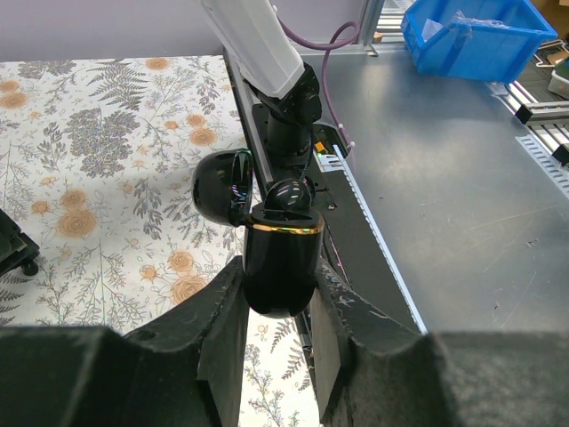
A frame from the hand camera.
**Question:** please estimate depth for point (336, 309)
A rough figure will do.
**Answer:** Around 4 inches

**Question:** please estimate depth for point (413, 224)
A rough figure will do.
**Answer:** Around 21 inches

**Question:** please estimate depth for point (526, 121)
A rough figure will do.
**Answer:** Around 28 inches

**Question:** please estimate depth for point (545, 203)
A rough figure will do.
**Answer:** Around 23 inches

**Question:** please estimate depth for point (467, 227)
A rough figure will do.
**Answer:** Around 21 inches

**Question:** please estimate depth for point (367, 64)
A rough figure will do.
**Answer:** Around 30 inches

